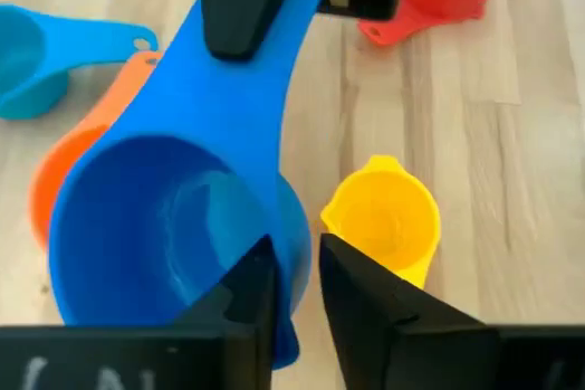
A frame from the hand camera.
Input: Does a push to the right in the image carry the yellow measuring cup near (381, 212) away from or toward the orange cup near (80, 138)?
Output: Away from
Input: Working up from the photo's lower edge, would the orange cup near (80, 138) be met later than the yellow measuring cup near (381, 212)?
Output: Yes
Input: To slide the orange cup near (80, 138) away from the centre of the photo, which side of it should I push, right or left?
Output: Right
